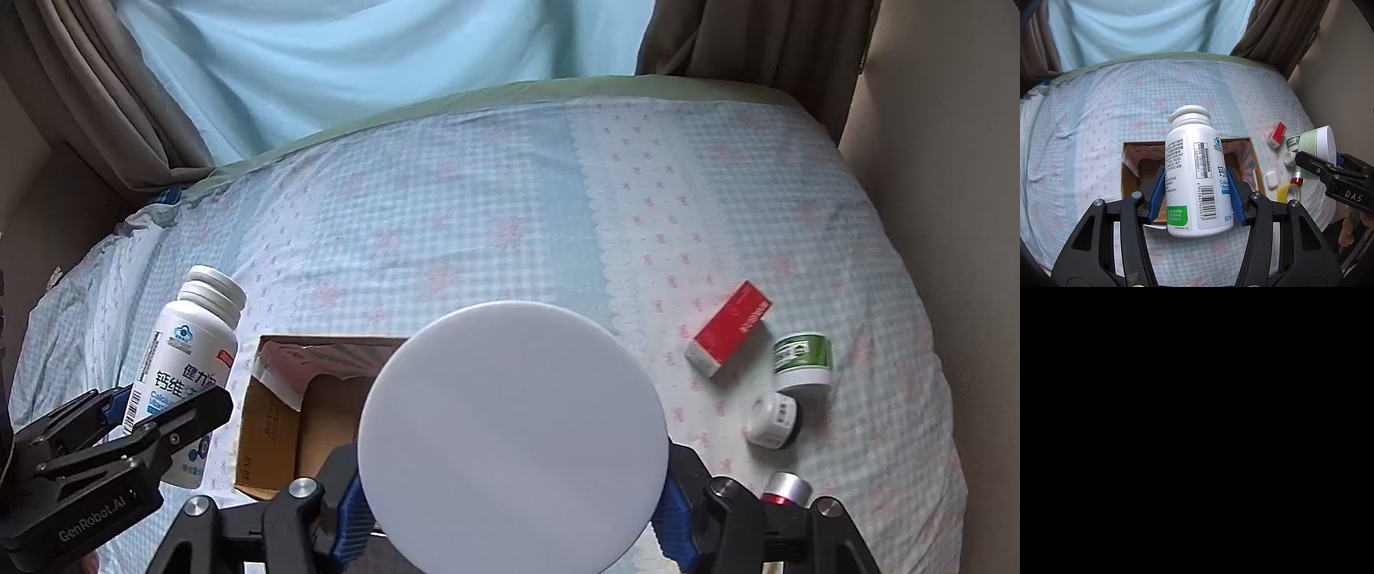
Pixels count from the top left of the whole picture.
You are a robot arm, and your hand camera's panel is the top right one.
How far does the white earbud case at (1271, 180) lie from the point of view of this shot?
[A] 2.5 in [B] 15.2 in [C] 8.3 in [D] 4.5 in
B
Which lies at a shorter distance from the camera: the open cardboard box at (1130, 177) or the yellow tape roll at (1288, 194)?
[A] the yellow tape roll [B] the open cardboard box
B
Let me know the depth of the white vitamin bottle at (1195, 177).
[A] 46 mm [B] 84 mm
B
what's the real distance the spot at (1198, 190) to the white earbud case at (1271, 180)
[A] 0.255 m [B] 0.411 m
B
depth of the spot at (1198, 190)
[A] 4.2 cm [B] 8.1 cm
B
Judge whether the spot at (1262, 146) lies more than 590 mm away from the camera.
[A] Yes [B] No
B
